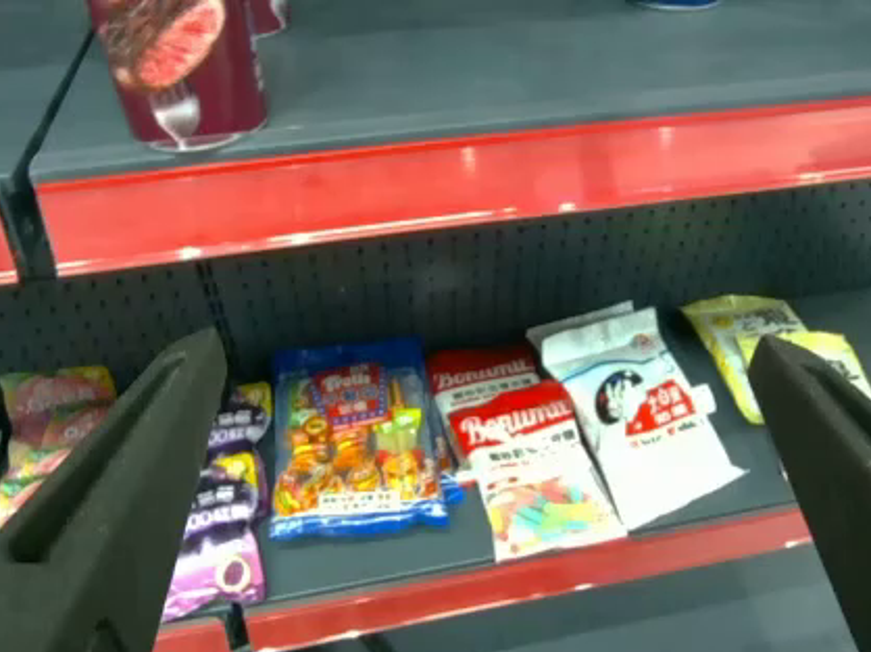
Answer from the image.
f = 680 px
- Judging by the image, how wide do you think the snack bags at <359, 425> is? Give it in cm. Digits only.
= 16.3
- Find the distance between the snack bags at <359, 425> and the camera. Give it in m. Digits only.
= 0.685
